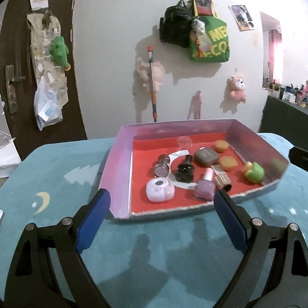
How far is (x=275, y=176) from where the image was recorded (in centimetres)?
22.0

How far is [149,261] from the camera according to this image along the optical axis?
15.0 cm

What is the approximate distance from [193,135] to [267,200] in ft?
0.793

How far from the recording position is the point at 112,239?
7.01 inches

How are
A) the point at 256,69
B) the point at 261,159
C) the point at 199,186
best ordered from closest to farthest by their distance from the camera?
1. the point at 199,186
2. the point at 261,159
3. the point at 256,69

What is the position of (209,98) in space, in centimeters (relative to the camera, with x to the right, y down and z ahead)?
(47.9, -48.2, 115.2)

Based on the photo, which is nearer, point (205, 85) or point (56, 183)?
point (56, 183)

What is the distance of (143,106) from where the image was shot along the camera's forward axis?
1211mm

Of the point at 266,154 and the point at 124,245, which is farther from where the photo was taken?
the point at 266,154

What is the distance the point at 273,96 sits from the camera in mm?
1017

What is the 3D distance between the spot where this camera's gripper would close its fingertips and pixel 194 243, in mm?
108

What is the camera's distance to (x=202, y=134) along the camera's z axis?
0.370m

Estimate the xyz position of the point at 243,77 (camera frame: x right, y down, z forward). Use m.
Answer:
(0.810, -0.692, 1.011)

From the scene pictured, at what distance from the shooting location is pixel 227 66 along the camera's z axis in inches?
38.47

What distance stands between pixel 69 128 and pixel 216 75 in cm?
130.9

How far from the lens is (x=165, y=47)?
929mm

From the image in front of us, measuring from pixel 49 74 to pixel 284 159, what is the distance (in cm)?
116.2

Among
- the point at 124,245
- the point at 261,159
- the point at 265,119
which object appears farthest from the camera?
the point at 265,119

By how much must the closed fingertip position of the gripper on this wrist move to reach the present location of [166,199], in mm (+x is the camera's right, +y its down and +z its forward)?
(12, 37, 86)

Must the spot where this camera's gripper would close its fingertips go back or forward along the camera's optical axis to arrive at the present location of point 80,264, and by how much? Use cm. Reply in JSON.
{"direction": "back", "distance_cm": 8.9}

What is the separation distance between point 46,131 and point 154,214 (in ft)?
3.054

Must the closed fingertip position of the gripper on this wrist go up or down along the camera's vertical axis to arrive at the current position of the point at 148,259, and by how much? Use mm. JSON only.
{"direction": "down", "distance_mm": 104}

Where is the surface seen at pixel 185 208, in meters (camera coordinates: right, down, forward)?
(0.039, 0.069, 0.175)

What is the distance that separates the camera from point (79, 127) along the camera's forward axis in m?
1.217

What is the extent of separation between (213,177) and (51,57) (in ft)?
3.624

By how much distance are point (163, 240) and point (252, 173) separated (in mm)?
200
